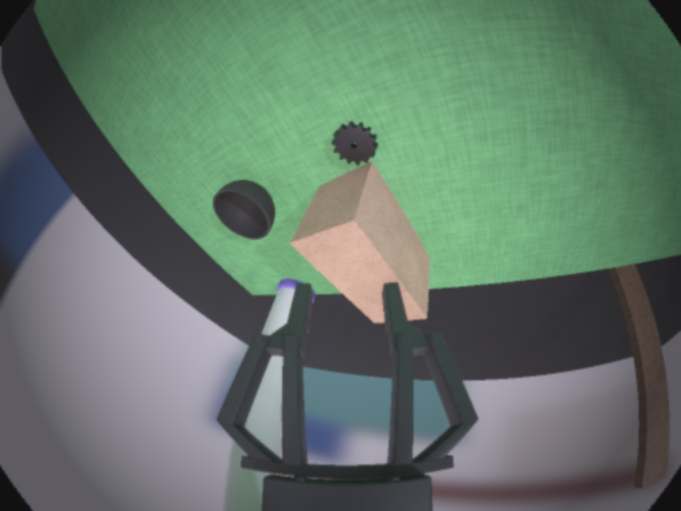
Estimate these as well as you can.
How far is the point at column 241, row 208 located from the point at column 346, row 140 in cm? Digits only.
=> 21
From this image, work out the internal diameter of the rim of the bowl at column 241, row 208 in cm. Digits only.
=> 9
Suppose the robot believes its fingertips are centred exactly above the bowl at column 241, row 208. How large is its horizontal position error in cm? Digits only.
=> 21
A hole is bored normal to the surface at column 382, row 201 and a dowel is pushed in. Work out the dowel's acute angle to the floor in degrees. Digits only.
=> 0
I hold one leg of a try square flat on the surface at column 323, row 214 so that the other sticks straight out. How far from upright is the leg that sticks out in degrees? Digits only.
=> 90
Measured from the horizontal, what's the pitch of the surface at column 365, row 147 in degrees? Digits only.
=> 1
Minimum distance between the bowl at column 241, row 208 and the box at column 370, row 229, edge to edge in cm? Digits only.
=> 6
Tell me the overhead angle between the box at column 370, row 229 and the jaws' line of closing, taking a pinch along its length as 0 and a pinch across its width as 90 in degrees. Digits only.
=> 56
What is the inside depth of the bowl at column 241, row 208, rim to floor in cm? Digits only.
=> 5
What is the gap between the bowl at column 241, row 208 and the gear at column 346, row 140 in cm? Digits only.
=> 11
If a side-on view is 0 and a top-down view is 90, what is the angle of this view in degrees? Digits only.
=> 37
